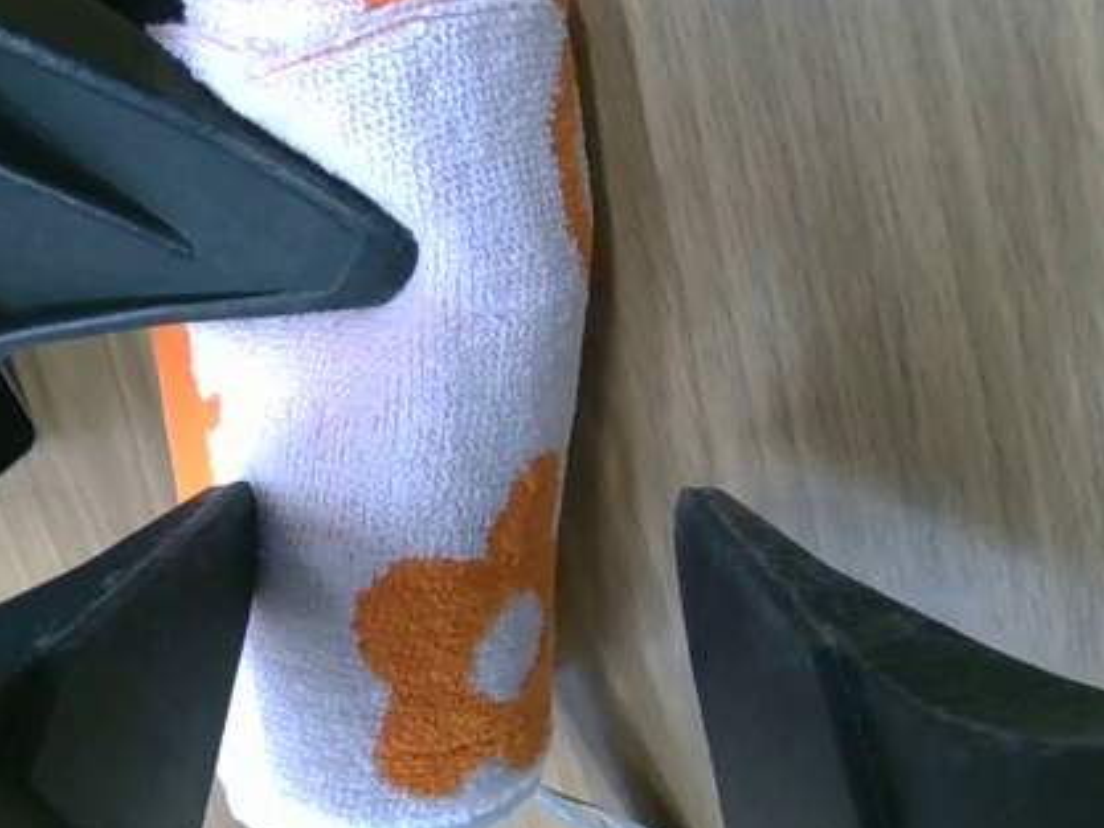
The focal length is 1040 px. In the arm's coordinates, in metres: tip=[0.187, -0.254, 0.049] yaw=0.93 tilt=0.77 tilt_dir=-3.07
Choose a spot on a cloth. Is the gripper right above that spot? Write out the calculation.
Cloth: at (395, 429)
Going straight down, the gripper lands at: (464, 503)
Error right in the image ≈ -0.008 m
Error up in the image ≈ 0.012 m
Image right, in the arm's axes = (cos(yaw), sin(yaw)) = (cos(0.93), sin(0.93)) = (0.598, 0.802)
Image up, in the arm's axes = (-sin(yaw), cos(yaw)) = (-0.802, 0.598)
Move = error right · image right + error up · image up = -0.008 · (0.598, 0.802) + 0.012 · (-0.802, 0.598) = (-0.014, 0.001) m
New position = tip + move = (0.187, -0.254) + (-0.014, 0.001) = (0.173, -0.253) m
Distance to move = √((-0.014)² + 0.001²) = 0.014 m
Lined up (within 0.02 m)? 0.014 < 0.02, so yes
